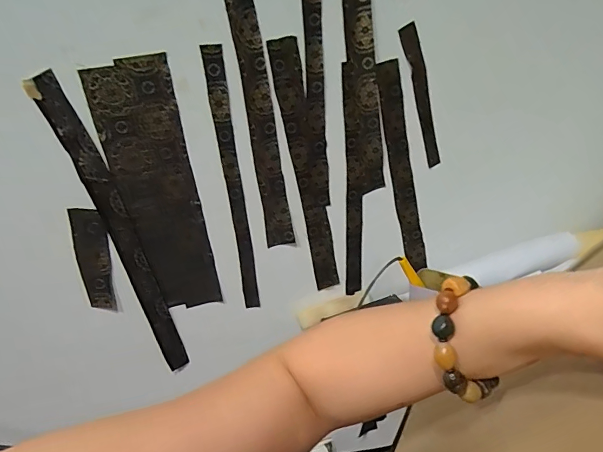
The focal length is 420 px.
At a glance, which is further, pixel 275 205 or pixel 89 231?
pixel 275 205

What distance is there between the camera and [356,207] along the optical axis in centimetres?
76.4

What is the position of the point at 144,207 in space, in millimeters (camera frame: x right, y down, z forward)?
(-242, -29, 645)

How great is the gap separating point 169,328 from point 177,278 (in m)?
0.098

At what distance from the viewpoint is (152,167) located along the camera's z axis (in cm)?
62.6

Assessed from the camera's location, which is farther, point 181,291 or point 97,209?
point 181,291

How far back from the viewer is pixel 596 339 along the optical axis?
0.190m

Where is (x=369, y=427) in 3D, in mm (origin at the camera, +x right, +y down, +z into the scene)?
(94, 280, 580)

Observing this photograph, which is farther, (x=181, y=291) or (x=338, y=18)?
(x=181, y=291)

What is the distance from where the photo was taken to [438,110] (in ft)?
2.424

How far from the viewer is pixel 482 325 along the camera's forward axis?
239 mm

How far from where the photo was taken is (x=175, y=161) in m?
0.631

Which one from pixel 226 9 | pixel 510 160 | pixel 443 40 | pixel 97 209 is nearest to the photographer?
pixel 226 9

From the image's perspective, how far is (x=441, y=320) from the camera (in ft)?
0.817

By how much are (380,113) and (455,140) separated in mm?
169

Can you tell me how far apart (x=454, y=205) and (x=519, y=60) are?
0.906 feet

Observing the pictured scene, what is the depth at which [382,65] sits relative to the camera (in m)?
0.668

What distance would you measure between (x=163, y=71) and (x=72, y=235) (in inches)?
10.85

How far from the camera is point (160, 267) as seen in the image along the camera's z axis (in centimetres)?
68.3

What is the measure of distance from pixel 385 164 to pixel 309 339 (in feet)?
1.533

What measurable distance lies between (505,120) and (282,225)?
453mm

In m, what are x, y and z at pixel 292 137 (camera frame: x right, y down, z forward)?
(-0.014, -0.143, 0.677)

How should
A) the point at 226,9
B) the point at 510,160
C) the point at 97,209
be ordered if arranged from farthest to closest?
the point at 510,160, the point at 97,209, the point at 226,9
